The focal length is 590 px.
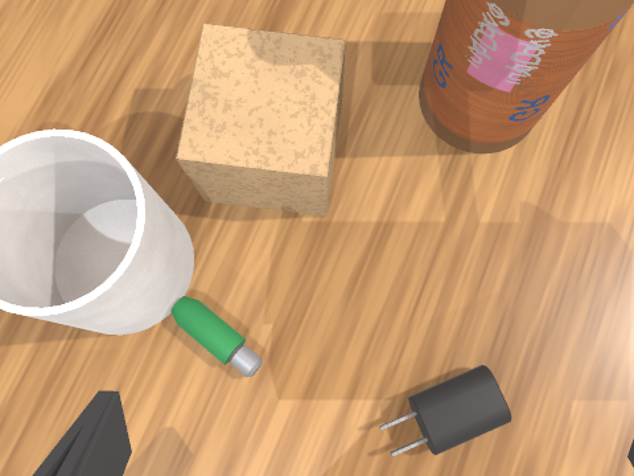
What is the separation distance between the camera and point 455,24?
0.806 ft

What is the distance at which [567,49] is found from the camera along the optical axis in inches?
8.74

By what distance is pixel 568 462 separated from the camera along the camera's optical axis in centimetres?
28.4

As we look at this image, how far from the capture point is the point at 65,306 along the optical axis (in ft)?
0.72

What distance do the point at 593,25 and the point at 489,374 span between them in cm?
15.6

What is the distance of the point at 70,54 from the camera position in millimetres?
341

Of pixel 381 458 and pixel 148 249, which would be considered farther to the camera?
pixel 381 458

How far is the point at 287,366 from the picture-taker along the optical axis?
297mm

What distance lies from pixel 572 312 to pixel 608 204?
0.210 ft

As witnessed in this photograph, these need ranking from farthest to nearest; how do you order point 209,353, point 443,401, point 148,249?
point 209,353, point 443,401, point 148,249

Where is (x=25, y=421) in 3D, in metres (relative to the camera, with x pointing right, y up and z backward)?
(-0.144, -0.090, -0.293)

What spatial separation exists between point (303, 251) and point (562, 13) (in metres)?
0.17

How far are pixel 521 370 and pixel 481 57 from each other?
15.5cm

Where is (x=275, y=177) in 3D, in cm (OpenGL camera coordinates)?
(-1.9, 2.7, -26.6)

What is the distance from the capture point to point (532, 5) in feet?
0.66

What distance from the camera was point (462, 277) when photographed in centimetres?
30.7

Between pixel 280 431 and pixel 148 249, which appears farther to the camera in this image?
pixel 280 431

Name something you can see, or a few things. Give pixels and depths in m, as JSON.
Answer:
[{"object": "mug", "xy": [68, 233], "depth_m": 0.311}, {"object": "box", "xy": [263, 118], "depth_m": 0.262}, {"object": "plug", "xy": [456, 410], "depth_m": 0.270}]
